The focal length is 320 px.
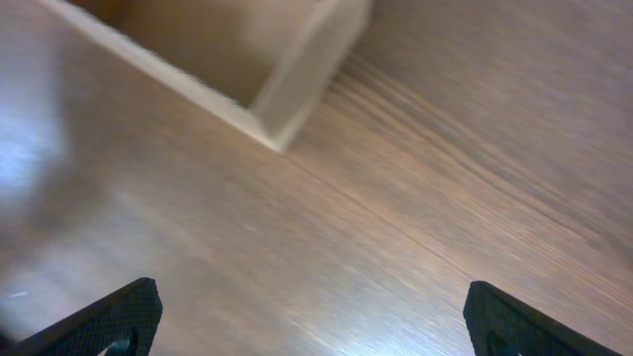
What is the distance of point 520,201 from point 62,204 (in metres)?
0.378

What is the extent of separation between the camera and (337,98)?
0.268 metres

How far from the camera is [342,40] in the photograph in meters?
0.243

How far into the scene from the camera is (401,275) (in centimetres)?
25.2

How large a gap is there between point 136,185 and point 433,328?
10.48 inches

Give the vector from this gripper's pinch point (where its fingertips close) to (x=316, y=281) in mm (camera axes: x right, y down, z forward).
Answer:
(2, 48, 160)

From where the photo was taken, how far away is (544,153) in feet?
0.844

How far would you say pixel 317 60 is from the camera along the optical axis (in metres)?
0.211

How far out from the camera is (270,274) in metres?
0.256

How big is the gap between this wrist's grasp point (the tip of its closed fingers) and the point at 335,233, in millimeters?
164

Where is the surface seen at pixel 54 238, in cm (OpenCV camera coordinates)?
(-21.7, 5.2, 26.6)

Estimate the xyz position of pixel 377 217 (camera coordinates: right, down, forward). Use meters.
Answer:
(0.051, 0.032, 0.257)

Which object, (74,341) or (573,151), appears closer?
(74,341)

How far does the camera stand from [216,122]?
0.270 metres

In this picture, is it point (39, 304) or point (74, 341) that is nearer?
point (74, 341)

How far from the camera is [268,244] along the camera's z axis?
0.259 m

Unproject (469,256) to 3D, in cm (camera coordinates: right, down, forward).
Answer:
(12.3, 6.3, 25.2)

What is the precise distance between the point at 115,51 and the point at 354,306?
0.953 ft

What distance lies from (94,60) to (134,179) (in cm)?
11.3

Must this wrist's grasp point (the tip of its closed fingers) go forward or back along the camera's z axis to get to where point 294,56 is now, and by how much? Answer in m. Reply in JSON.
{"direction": "forward", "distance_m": 0.073}

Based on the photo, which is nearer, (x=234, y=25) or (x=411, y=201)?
(x=411, y=201)

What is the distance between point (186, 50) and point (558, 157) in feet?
1.058

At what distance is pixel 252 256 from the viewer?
0.847 ft

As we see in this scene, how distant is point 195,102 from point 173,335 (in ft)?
0.629

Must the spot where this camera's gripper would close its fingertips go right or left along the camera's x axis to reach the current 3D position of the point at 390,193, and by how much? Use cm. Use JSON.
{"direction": "right", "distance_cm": 6.2}
